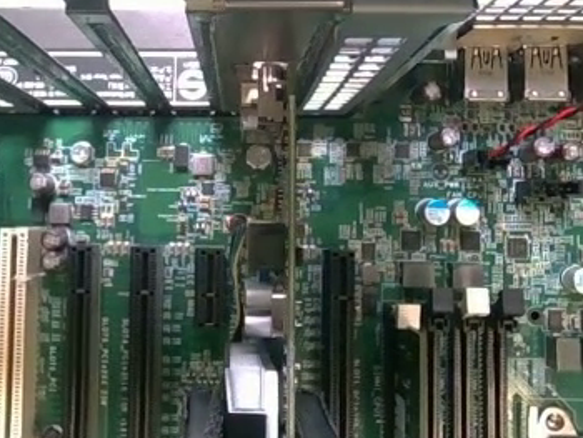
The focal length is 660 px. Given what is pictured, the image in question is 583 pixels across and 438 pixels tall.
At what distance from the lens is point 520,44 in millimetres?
202

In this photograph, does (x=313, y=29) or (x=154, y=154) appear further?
(x=154, y=154)

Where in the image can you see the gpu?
(265, 255)

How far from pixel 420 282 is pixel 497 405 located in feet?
0.145

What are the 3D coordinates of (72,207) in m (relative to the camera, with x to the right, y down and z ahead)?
(-0.073, -0.004, 0.211)

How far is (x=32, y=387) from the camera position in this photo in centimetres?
20.5

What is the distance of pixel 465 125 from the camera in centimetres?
22.0

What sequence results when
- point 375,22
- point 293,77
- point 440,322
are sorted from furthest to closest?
point 440,322 → point 293,77 → point 375,22

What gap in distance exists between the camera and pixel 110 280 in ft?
0.698

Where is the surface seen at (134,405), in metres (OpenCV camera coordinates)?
(-0.051, 0.060, 0.212)

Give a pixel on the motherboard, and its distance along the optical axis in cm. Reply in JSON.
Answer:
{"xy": [154, 189], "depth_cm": 21.4}

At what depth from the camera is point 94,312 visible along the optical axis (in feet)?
0.690

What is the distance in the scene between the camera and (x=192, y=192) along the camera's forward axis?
8.46 inches

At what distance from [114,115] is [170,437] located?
10.7cm

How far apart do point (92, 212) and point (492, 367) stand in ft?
0.448

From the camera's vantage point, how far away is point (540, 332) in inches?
8.78

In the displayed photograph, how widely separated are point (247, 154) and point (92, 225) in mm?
57

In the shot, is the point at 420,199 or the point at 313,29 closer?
the point at 313,29

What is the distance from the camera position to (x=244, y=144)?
0.216 m
